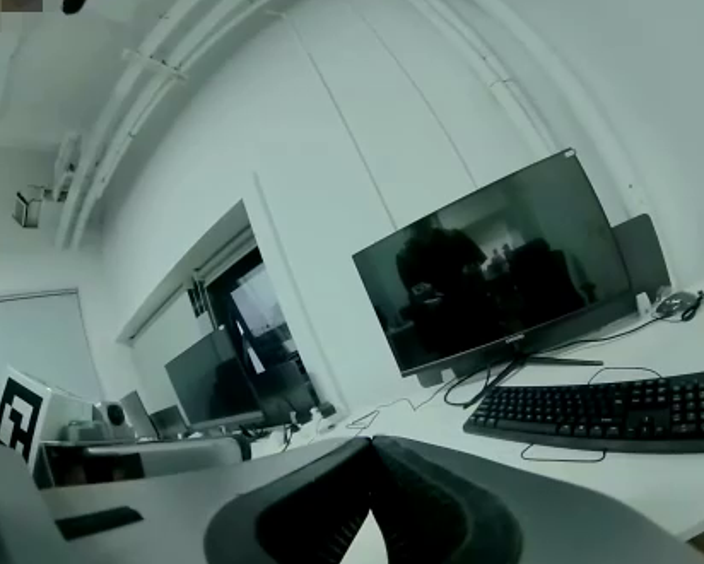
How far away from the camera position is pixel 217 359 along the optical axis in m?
0.908

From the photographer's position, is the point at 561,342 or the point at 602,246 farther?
the point at 561,342

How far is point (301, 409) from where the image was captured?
37.05 inches

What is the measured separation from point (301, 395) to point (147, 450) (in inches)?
36.14

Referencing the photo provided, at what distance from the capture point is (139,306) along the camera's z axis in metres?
1.732

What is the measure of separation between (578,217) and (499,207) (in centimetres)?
18.4

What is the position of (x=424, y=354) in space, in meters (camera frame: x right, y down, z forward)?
(0.189, 0.188, 0.639)

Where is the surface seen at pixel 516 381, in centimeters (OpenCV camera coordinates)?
(40.4, 24.0, 53.2)

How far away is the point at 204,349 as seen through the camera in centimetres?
94.6

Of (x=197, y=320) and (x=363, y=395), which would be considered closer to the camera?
(x=363, y=395)

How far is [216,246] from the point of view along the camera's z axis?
4.831ft

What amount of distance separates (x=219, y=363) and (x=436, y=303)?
2.666ft

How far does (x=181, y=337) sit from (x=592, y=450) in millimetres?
2208

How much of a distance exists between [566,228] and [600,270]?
0.414 ft

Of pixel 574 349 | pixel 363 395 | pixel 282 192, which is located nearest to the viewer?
pixel 574 349

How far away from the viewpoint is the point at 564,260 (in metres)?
0.478

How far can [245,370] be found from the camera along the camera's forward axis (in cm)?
84.9

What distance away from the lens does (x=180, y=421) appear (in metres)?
1.437

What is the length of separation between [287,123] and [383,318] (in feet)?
3.244

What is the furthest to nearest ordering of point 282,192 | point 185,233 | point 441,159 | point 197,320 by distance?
1. point 197,320
2. point 185,233
3. point 282,192
4. point 441,159

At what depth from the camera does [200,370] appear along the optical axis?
3.214 feet

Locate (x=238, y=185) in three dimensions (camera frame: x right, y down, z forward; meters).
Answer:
(-0.562, -0.482, 1.217)

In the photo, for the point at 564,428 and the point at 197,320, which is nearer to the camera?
the point at 564,428
